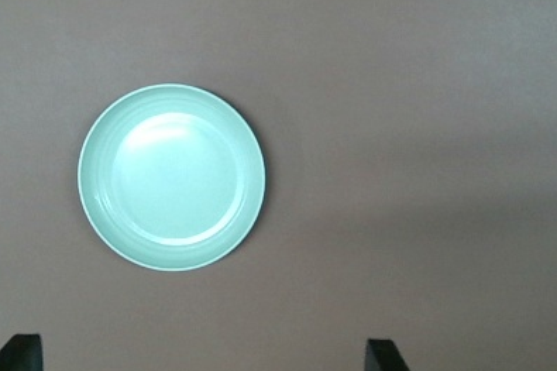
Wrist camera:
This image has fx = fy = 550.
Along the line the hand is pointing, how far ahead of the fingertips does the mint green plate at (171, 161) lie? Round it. It's 0.44 meters.
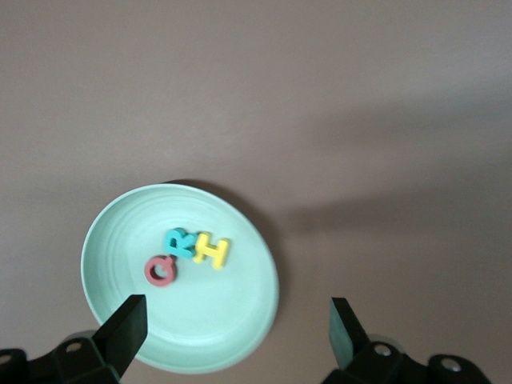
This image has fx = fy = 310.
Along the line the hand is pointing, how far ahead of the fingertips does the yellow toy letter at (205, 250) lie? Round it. It's 0.14 meters.
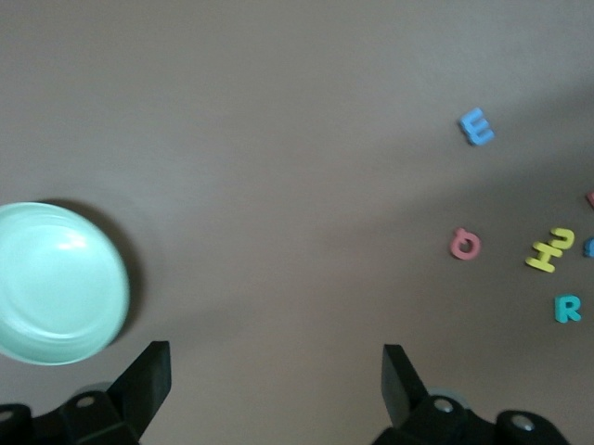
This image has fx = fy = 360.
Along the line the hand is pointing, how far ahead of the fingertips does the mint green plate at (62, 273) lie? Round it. It's 0.27 meters.
